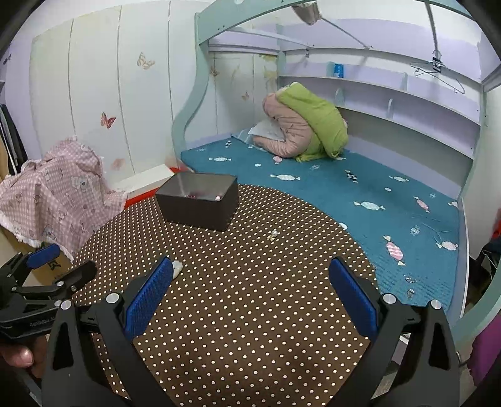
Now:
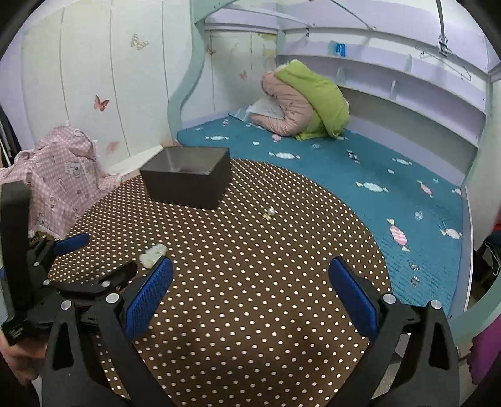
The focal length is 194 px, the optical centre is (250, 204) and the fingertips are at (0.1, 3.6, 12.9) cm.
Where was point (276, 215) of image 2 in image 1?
[279, 236]
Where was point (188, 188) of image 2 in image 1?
[199, 212]
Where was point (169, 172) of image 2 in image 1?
[181, 197]
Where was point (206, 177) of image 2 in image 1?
[217, 203]
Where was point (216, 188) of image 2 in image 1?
[225, 212]
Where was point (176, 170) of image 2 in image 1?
[187, 195]
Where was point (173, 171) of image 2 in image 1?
[185, 196]
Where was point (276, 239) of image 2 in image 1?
[279, 257]
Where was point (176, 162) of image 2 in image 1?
[187, 188]
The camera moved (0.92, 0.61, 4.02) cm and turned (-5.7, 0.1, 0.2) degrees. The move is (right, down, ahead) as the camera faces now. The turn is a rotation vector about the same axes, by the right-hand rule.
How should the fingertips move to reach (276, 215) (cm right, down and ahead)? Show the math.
Same point in image 1: (279, 236)
Lens distortion: small
With the camera's turn undone = (279, 236) rotated by (5.7, -0.1, -0.2) degrees = (278, 216)
Parallax in x = 278 − 276 = 2 px, too small to triangulate
Depth ≈ 29.5 cm
Right of the camera = (x − centre x) × depth ÷ focal length = (276 − 250) × 29.5 ÷ 194 = 4.0 cm
Down from the camera = (y − centre y) × depth ÷ focal length = (215 − 204) × 29.5 ÷ 194 = 1.7 cm
Offset = (right, down, depth) − fingertips = (4.0, 1.7, 29.5) − (0.1, 3.6, 12.9) = (3.9, -1.9, 16.6) cm
If I closed now, would that point be between the fingertips? no
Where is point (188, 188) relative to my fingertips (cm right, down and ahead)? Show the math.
Same point in image 1: (199, 212)
Lens distortion: too large to triangulate
Depth ≈ 29.2 cm
Right of the camera ≈ -9.7 cm
Down from the camera ≈ -2.4 cm
Offset = (right, down, depth) − fingertips = (-9.7, -2.4, 29.2) − (0.1, 3.6, 12.9) = (-9.8, -6.0, 16.3) cm
If I closed now, would that point be between the fingertips? no
